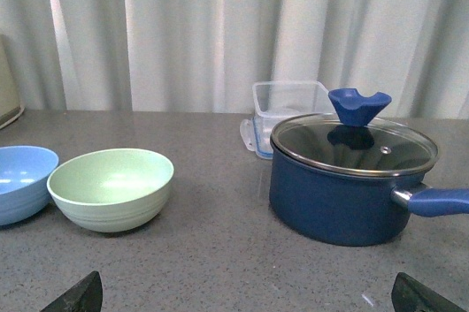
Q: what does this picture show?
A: a grey speckled countertop with a pale green bowl, a light blue bowl, a lidded navy pot and a clear plastic container, in front of a white curtain.
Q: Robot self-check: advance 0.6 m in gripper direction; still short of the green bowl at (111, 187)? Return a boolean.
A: false
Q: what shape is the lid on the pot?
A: the lid is round.
